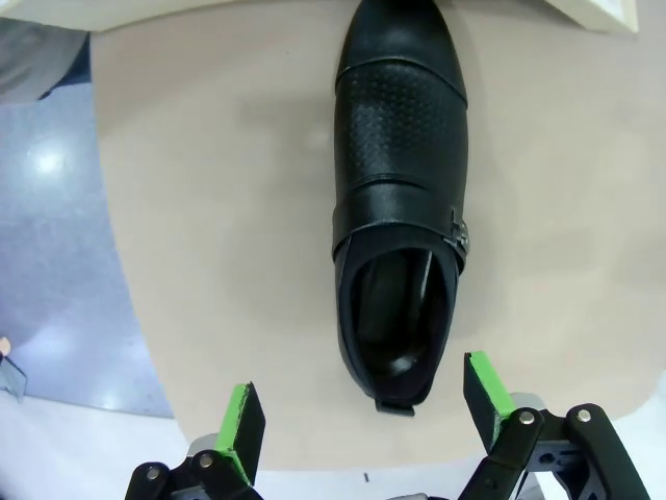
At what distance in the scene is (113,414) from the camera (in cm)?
153.7

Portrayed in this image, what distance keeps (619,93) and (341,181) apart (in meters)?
0.252

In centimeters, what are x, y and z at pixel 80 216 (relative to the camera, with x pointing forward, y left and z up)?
(116.9, 97.3, 20.6)

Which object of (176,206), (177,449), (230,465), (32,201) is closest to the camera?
(230,465)

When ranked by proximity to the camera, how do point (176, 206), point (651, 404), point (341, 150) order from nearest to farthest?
point (341, 150), point (176, 206), point (651, 404)

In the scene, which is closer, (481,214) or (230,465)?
(230,465)

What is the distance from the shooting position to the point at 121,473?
151.4cm

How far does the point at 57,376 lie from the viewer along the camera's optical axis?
4.885 feet

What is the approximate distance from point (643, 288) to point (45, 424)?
2.480 m

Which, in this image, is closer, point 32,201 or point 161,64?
point 161,64

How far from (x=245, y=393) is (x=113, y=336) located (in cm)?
157.6

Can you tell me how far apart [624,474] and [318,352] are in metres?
0.274

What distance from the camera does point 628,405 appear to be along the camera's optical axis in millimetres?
371

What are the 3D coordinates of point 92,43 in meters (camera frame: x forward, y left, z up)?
(0.212, 0.197, 0.180)

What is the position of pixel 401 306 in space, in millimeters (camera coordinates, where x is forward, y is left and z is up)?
(260, -43, -25)

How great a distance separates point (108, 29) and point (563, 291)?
1.450 ft

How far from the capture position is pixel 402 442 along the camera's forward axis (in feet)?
1.223

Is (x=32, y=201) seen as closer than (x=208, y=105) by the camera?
No

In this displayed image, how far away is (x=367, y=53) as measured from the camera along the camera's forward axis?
0.641 ft

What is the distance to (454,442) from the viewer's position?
37.6 cm

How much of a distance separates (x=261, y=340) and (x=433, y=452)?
0.235 metres

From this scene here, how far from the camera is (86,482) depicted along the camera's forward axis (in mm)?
1544

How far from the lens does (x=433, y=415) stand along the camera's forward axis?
1.169 feet
